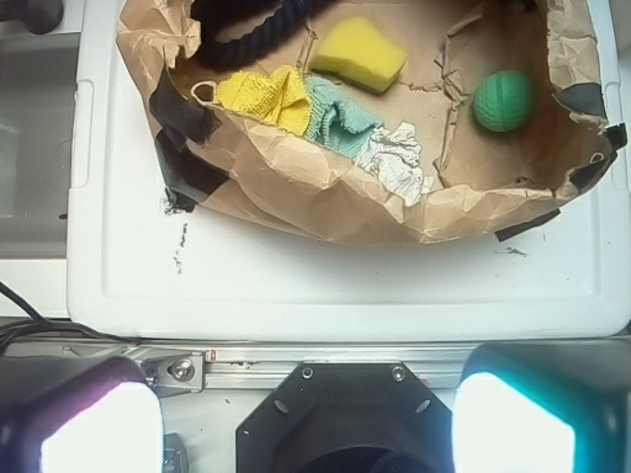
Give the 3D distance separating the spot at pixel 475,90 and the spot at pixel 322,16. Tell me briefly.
approx 12.6 cm
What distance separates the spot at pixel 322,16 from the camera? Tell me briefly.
Maybe 30.1 cm.
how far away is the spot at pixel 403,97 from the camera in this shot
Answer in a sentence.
The depth is 29.8 cm.
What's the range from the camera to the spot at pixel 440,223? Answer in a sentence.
The spot at pixel 440,223 sits about 19.8 cm away.
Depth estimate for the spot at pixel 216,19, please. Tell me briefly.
Somewhere near 29.4 cm.
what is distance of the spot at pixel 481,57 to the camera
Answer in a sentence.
It's roughly 30.0 cm from the lens.
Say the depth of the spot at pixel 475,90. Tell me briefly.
Looks like 29.7 cm.
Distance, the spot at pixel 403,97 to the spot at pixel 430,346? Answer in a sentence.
The distance is about 18.0 cm.
